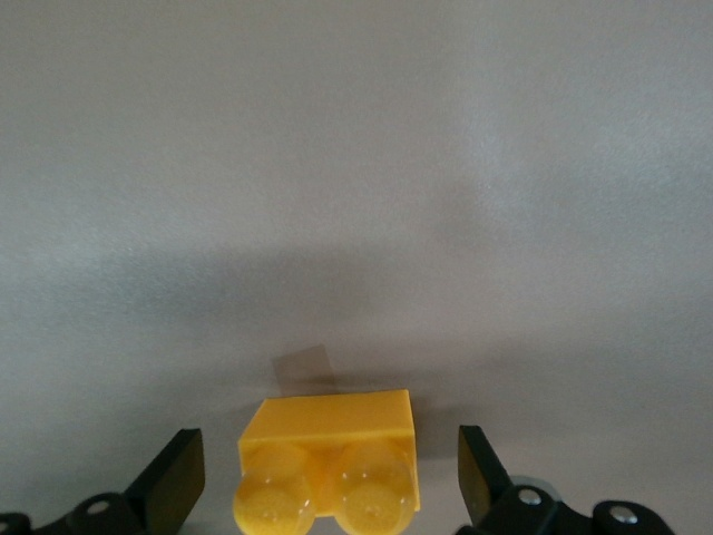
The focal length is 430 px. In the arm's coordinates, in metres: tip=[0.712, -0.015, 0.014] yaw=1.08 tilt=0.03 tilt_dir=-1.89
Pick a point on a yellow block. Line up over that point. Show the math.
Yellow block: at (320, 456)
Going straight down, the gripper lands at: (332, 435)
Gap right in the image ≈ -0.004 m
Gap up in the image ≈ -0.003 m
Image right, in the arm's axes = (cos(yaw), sin(yaw)) = (cos(1.08), sin(1.08)) = (0.471, 0.882)
Image up, in the arm's axes = (-sin(yaw), cos(yaw)) = (-0.882, 0.471)
Move = gap right * image right + gap up * image up = -0.004 * (0.471, 0.882) + (-0.003) * (-0.882, 0.471) = (0.001, -0.005) m
New position = tip + move = (0.712, -0.015) + (0.001, -0.005) = (0.713, -0.020) m
Distance to move = sqrt(0.001^2 + (-0.005)^2) = 0.005 m
Lined up to begin with (within 0.02 m)? 0.005 < 0.02, so yes
